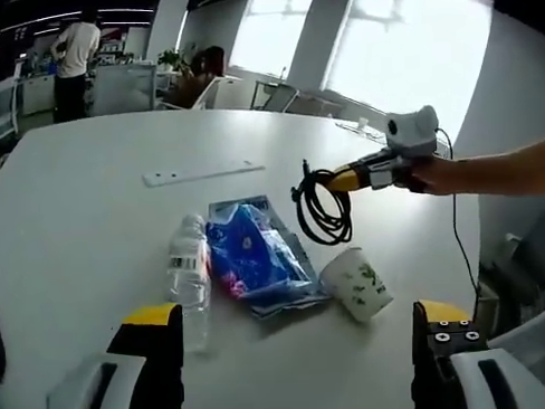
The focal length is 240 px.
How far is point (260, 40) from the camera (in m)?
3.392
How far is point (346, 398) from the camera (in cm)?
17.5
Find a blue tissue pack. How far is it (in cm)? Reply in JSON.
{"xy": [257, 260], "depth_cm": 27.4}
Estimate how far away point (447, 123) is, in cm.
193.4
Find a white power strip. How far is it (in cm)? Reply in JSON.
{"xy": [203, 172], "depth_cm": 48.1}
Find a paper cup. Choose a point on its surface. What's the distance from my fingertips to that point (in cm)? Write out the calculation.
Where the fingertips would meet: at (293, 293), depth: about 12.4 cm
Paper cup: at (357, 284), depth: about 25.9 cm
Ahead = object depth - fingertip depth = 25.9 - 12.4 = 13.5 cm
Right of the fingertips: about 7.3 cm
Down from the fingertips: about 4.6 cm
Total distance = sqrt(ahead^2 + right^2 + down^2) = sqrt(13.5^2 + 7.3^2 + 4.6^2) = 16.0 cm
